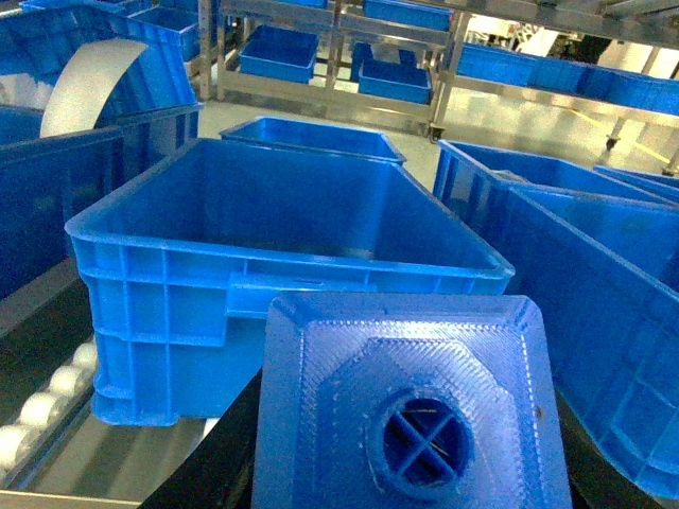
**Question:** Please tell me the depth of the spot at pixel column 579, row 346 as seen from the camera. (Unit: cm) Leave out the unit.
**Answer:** 43.6

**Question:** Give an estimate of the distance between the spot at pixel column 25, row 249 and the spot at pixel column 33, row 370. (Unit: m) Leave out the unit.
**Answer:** 0.141

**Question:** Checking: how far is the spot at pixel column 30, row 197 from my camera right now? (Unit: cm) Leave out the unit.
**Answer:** 46.1

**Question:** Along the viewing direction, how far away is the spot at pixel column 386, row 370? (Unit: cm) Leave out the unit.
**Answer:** 6.2

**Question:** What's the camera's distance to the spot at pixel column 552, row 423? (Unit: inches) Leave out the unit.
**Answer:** 2.5

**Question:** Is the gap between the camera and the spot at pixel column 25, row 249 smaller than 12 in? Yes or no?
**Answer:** No.

